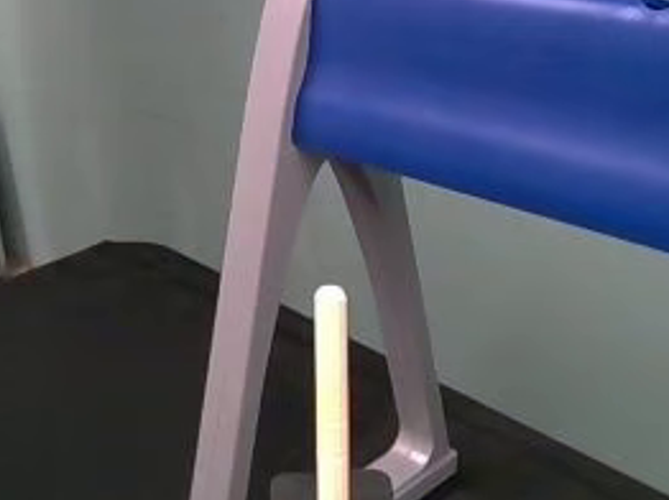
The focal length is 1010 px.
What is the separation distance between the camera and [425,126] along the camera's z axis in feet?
1.096

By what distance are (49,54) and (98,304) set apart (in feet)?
2.568

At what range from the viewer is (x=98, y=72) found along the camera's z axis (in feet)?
4.238

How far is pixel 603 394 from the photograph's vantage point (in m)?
0.860

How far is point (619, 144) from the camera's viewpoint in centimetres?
28.9

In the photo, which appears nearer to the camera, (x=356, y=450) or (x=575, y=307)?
(x=356, y=450)

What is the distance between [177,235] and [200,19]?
309 millimetres

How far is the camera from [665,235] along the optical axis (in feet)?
0.936

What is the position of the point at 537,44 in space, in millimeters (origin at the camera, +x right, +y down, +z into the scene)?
(61, -62, 302)

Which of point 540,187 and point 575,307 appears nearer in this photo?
point 540,187

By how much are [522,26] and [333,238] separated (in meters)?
0.743

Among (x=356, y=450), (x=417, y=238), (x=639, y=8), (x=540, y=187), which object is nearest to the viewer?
(x=639, y=8)

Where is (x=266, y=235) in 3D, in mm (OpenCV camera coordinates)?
(-26, -6, 377)

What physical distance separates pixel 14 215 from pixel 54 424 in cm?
114.4

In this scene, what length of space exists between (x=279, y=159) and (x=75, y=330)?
0.342 meters

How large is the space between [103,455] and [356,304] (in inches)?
20.76

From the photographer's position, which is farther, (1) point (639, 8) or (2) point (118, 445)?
(2) point (118, 445)

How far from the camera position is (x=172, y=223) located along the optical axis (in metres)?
1.282

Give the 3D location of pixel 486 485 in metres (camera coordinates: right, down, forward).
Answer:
(0.074, 0.115, 0.519)

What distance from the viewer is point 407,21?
334 mm

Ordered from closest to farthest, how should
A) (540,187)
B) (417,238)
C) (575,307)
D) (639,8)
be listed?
(639,8) → (540,187) → (575,307) → (417,238)

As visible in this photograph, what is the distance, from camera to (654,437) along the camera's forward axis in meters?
0.839

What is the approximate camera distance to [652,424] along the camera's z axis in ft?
2.742
